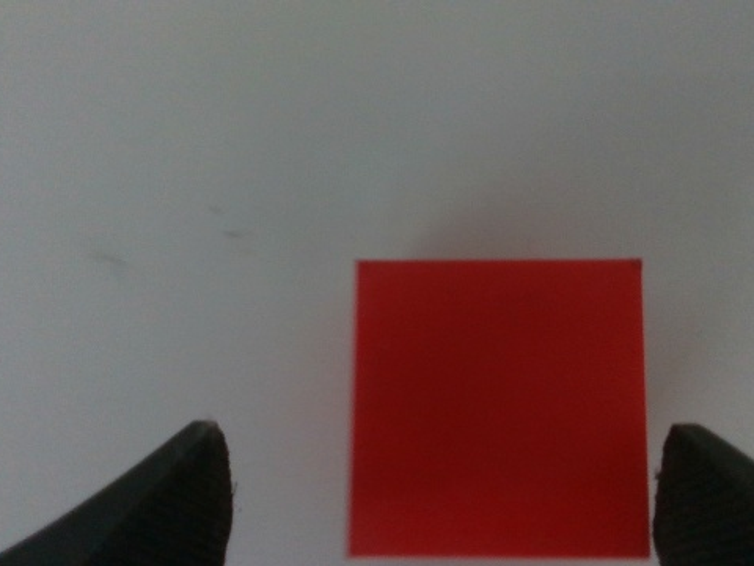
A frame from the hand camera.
The approach-axis offset between the TCP and the red cube seen at (497, 404) is 0.6 cm.
To bring the jaws onto the red cube seen at (497, 404) vertically in the wrist view, the gripper should travel 1.1 cm up.
Lining my fingers up with the red cube seen at (497, 404) takes a sideways move of 1.0 cm right.
